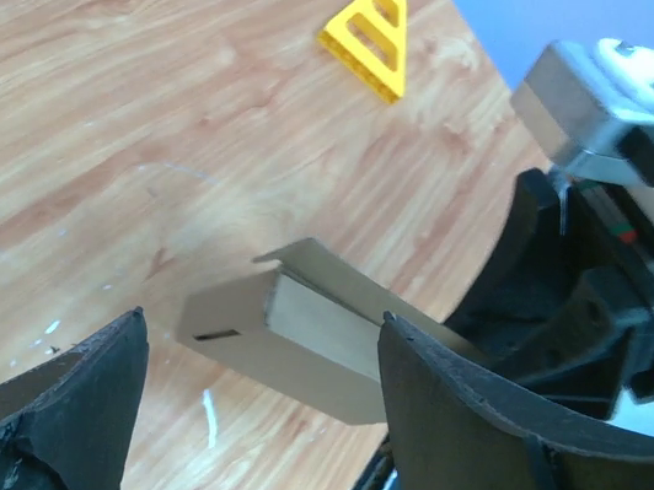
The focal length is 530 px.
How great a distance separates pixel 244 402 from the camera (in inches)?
13.01

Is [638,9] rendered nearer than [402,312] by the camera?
No

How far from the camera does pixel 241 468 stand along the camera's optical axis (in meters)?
0.317

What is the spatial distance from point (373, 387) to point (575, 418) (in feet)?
0.560

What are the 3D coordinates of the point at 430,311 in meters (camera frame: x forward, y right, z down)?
(0.466, 0.087, 0.057)

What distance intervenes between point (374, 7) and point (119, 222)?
338 mm

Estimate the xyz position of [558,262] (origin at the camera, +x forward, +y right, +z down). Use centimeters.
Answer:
(23.7, 9.7, 0.8)

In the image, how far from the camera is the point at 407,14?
579 millimetres

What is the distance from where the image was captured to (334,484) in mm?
356

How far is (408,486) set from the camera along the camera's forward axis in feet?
0.392

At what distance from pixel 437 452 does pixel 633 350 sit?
0.134m

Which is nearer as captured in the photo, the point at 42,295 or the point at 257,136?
the point at 42,295

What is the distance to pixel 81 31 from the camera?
1.090ft

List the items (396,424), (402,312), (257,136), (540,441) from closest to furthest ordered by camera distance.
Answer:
(540,441) → (396,424) → (402,312) → (257,136)

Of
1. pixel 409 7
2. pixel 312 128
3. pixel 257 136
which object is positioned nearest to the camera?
pixel 257 136

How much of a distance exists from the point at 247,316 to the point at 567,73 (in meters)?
0.146

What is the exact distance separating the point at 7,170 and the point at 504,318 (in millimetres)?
273

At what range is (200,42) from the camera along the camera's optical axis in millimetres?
392

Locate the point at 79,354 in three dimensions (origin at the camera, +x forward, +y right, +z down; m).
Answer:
(0.102, -0.050, 0.022)

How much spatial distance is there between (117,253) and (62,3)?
0.170 metres

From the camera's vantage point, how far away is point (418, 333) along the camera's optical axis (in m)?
0.127

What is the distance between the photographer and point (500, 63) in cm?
69.6

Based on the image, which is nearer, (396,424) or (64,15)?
(396,424)
